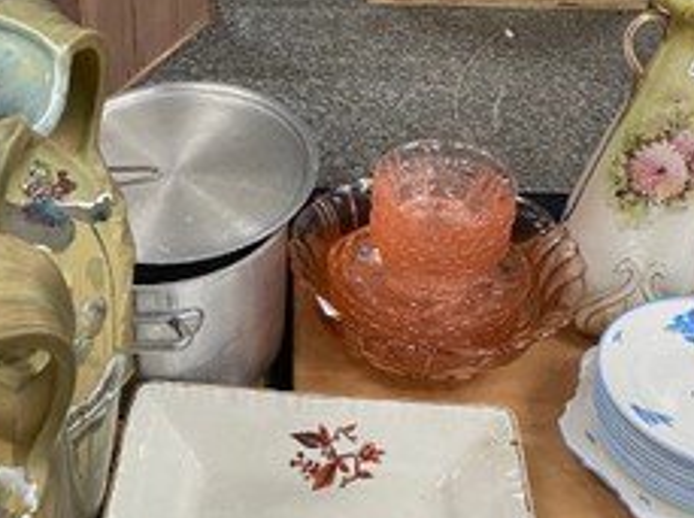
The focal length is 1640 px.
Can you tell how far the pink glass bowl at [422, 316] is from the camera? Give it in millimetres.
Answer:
Maybe 1264 mm.
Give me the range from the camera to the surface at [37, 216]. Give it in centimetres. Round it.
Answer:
Its depth is about 98 cm.
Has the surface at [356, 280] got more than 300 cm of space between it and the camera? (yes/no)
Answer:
No
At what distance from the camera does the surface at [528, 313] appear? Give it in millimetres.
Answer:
The camera is 1272 mm from the surface at [528, 313].
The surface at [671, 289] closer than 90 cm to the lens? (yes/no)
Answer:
No
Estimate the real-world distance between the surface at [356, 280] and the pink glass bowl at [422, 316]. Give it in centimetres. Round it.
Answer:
Close to 7 cm.
